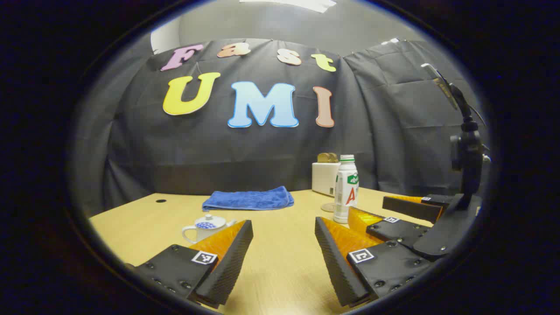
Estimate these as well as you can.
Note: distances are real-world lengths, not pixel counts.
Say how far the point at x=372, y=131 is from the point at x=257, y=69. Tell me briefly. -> It comes to 87.6 centimetres.
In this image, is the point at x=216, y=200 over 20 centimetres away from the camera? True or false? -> True
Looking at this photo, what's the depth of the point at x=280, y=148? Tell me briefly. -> I'd say 73.1 centimetres.
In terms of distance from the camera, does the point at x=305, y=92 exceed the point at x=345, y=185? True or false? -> True
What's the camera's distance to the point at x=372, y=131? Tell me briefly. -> 75.8 centimetres or so.
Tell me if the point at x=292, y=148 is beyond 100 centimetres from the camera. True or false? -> False
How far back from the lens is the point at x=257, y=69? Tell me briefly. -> Roughly 70.3 centimetres from the viewpoint.
